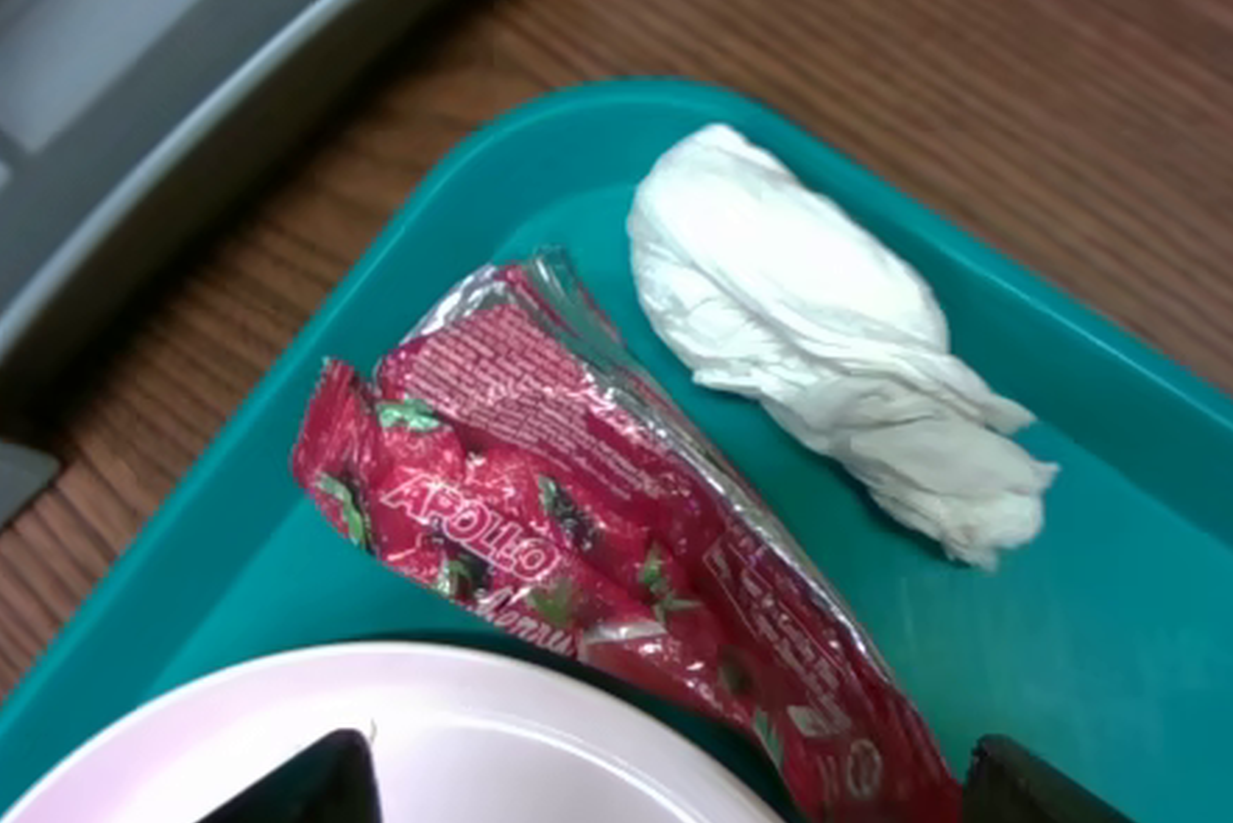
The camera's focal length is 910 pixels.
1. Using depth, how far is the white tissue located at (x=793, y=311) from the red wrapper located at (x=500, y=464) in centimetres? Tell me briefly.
Looks like 5.9 cm.
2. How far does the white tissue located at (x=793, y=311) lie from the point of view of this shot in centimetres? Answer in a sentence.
I'd say 14.6 cm.
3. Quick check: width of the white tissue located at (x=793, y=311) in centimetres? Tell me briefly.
Around 3.4 cm across.
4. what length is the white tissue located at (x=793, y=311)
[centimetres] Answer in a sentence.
My estimate is 8.5 cm.
